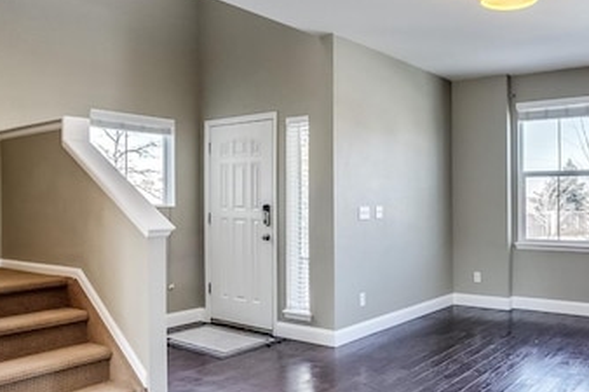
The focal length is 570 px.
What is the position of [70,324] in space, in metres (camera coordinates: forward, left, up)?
(3.62, 1.32, -0.77)

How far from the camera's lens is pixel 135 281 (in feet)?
11.1

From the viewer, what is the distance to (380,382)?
3.84 m

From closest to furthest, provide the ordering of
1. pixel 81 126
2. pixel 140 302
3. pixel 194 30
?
1. pixel 140 302
2. pixel 81 126
3. pixel 194 30

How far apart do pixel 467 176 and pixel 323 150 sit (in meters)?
2.25

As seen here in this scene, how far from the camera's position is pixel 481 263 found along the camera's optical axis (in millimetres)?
6230

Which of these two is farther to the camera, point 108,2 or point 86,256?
point 108,2

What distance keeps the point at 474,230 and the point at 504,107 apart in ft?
4.62

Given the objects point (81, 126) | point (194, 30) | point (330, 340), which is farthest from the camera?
point (194, 30)

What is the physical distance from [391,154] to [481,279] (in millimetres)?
1907

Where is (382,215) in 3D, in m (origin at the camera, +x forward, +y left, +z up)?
(5.40, -0.85, -0.18)

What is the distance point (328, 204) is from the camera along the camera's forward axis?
4.88 m

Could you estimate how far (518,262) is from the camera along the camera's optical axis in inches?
238

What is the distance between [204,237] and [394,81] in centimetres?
249

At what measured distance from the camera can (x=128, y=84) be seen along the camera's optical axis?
552cm

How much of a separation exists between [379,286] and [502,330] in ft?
4.01

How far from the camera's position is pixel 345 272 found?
4946 mm

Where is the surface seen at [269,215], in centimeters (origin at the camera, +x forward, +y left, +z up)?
(535, 21, -18)

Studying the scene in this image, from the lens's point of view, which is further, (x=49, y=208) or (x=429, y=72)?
(x=429, y=72)

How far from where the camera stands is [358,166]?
510cm

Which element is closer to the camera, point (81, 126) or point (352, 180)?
point (81, 126)

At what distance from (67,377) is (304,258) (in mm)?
2281

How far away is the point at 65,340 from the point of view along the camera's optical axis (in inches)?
141
